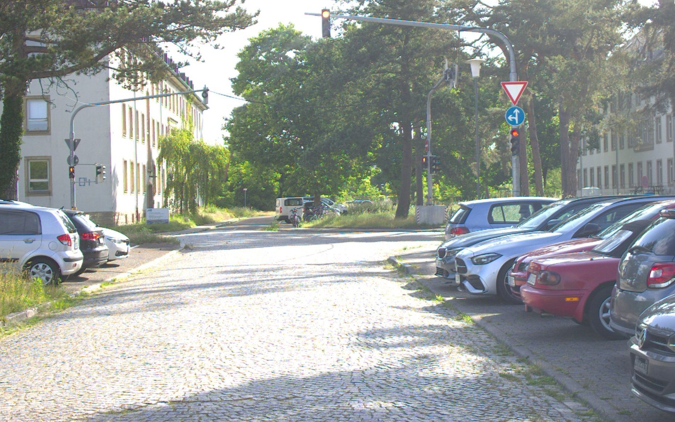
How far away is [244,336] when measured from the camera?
44.1ft

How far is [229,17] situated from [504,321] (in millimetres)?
27917

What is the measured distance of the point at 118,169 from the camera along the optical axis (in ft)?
232

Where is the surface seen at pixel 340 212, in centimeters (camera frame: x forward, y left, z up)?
(7240, -17, -8)

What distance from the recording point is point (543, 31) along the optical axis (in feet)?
185

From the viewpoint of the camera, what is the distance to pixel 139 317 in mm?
16249

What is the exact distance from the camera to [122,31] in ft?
131

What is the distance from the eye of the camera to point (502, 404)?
947cm

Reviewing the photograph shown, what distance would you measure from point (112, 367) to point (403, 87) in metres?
55.1

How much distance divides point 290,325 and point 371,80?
174 ft

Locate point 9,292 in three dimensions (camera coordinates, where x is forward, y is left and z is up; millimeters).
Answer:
(18615, 4959, -1219)

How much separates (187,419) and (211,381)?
1807 mm

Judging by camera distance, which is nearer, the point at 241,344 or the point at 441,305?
the point at 241,344

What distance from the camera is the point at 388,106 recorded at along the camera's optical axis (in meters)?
63.5

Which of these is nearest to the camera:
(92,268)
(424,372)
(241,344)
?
(424,372)

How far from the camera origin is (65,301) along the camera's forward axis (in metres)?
18.9

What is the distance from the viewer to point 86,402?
30.7ft

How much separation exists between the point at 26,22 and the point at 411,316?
2646 centimetres

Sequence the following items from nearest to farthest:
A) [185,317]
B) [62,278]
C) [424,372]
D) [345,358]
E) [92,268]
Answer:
1. [424,372]
2. [345,358]
3. [185,317]
4. [62,278]
5. [92,268]

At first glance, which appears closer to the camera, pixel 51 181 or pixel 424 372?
pixel 424 372

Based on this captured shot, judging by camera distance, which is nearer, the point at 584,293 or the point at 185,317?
the point at 584,293

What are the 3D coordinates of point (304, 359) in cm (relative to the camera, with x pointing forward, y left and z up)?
(1163, 31, -139)

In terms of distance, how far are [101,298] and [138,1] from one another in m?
25.4
